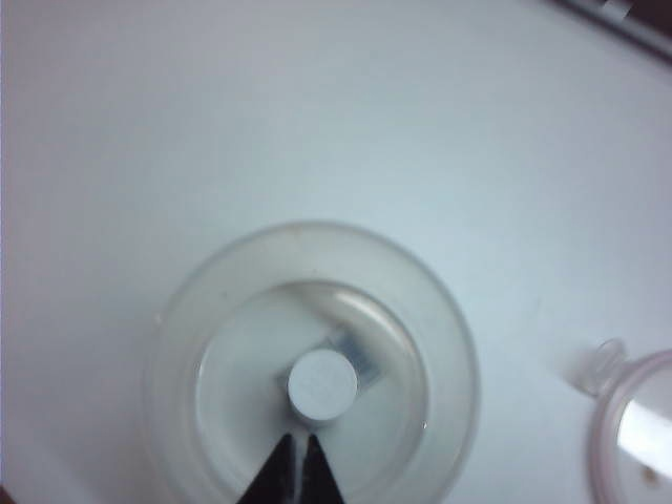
> will need to grip the small white medicine bottle, how wide is it
[1] 1.9 centimeters
[2] 6.0 centimeters
[3] 3.4 centimeters
[3]
> How far does the camera sit from the small white medicine bottle?
[1] 22.0 centimeters
[2] 4.7 centimeters
[3] 2.2 centimeters
[4] 10.2 centimeters
[1]
